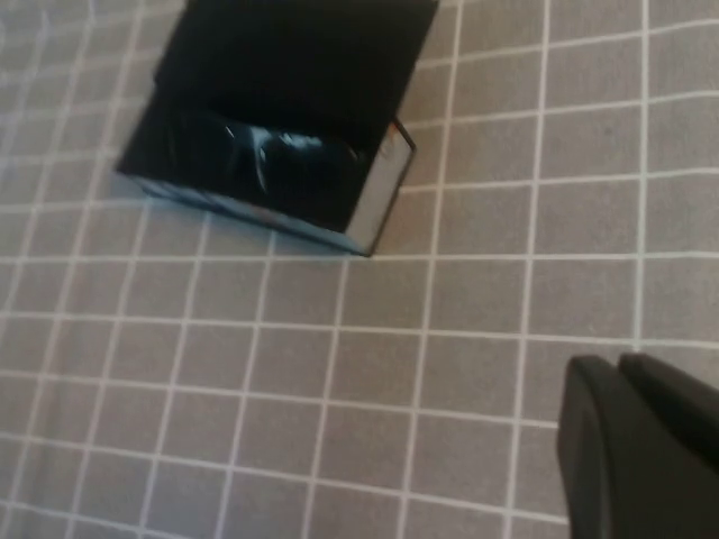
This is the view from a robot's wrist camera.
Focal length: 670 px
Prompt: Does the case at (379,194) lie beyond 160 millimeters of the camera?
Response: yes

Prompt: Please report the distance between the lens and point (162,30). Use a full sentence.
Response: The distance from the camera to point (162,30) comes out to 488 millimeters.

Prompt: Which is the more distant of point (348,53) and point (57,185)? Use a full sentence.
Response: Between point (348,53) and point (57,185), the one lying at greater depth is point (57,185).

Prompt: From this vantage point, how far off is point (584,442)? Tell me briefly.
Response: Point (584,442) has a depth from the camera of 89 millimeters.

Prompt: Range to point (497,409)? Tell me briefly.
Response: The z-distance from the camera to point (497,409) is 311 millimeters.

